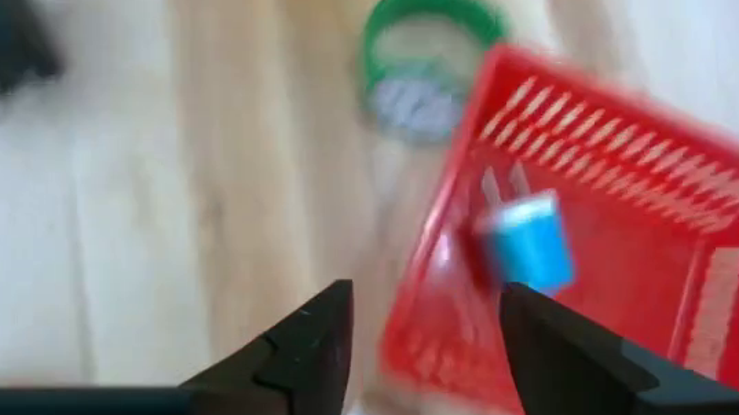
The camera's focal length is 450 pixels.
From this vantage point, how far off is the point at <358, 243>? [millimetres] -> approximately 191 mm
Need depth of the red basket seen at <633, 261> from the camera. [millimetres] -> approximately 199 mm
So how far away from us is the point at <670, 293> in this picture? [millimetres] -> approximately 199 mm
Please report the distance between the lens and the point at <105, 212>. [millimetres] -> approximately 182 mm
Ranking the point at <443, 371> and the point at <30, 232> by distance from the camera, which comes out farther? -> the point at <30, 232>
